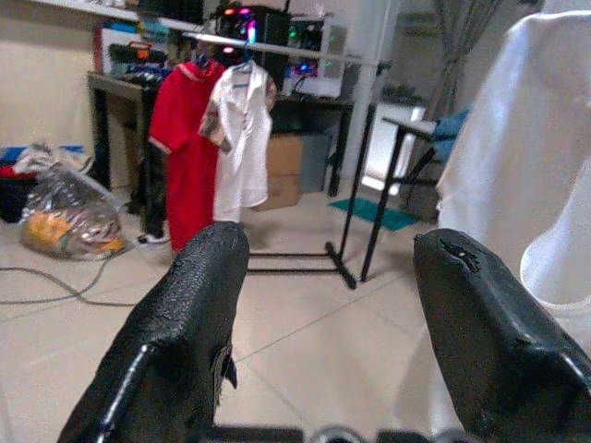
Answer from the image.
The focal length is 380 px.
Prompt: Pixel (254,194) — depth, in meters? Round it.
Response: I'd estimate 1.51m.

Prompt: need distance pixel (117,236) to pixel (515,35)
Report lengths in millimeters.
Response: roughly 1533mm

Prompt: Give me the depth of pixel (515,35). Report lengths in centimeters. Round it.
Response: Approximately 38cm.

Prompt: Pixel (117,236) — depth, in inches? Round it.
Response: Roughly 61in.

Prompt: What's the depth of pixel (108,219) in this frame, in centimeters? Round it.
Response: 153cm from the camera.

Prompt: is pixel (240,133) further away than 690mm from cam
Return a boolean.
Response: True

